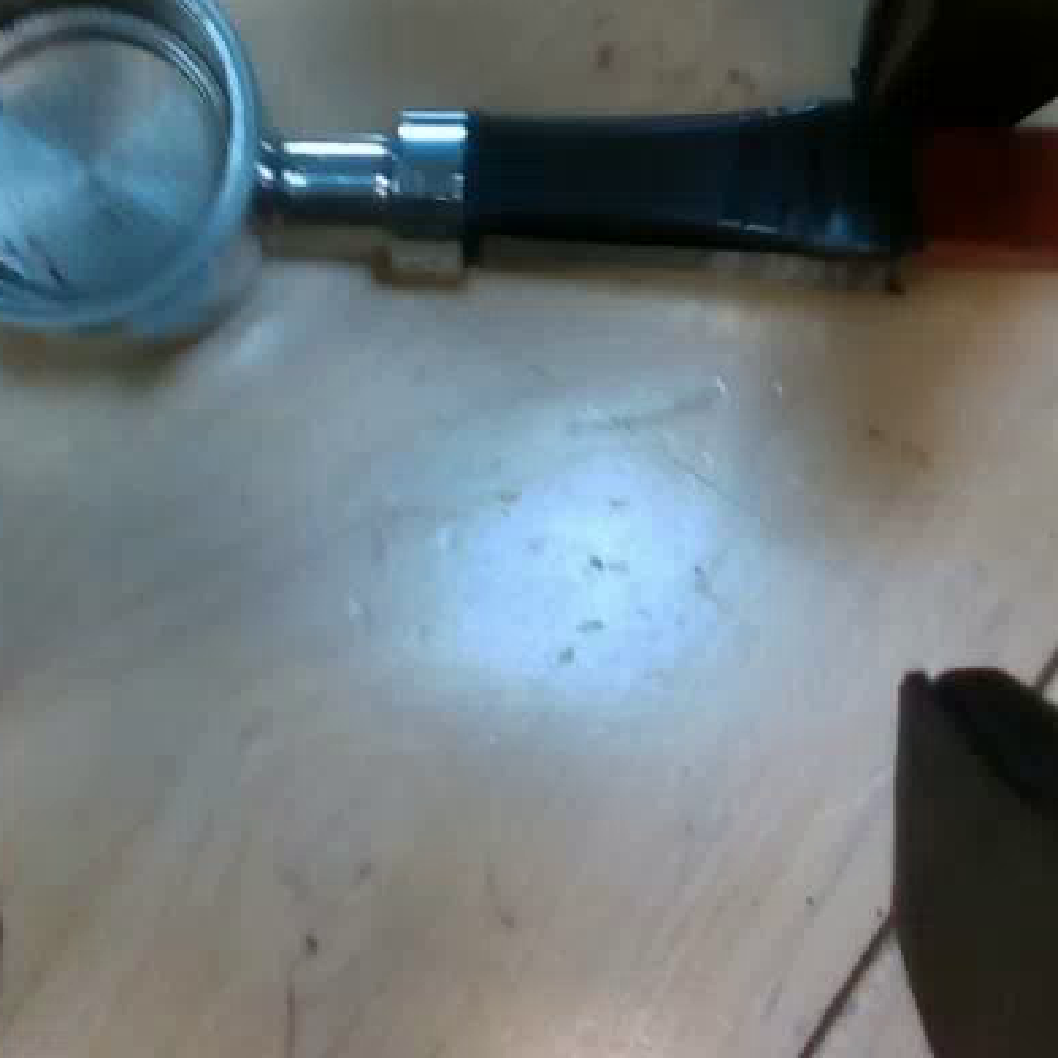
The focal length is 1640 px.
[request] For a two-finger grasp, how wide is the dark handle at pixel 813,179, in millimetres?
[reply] approx. 21 millimetres
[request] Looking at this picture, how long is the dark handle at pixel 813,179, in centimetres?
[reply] approx. 6.9 centimetres
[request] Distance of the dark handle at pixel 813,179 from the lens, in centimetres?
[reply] approx. 25.9 centimetres
